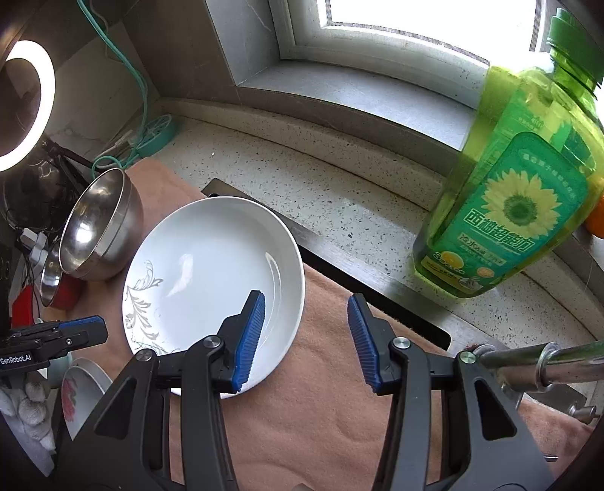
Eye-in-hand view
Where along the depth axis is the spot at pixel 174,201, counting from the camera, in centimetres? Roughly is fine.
26 cm.
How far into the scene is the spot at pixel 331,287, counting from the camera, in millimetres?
187 mm.
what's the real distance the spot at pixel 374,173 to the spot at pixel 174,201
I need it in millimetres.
248 mm.
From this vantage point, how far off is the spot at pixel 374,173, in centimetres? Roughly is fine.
26 cm.
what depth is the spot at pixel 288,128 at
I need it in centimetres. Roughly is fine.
28 cm.
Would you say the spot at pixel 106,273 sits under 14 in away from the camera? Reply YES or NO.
YES.
